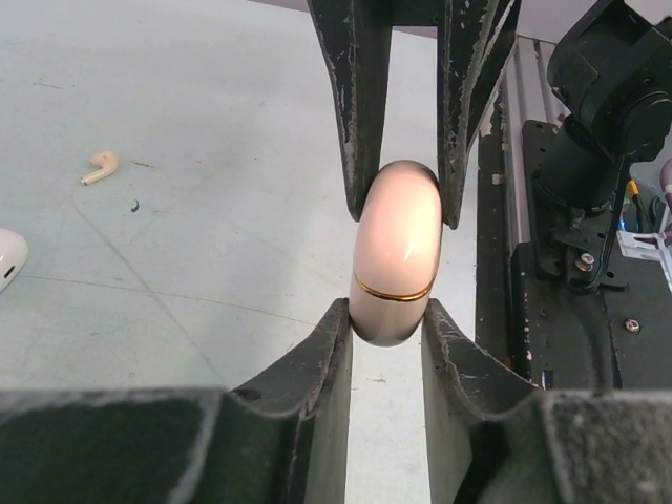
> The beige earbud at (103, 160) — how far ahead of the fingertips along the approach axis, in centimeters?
19 cm.
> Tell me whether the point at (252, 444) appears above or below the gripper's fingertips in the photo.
Below.
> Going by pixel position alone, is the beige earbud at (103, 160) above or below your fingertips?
Above.
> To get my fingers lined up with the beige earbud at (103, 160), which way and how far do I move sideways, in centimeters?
Left: 22 cm.
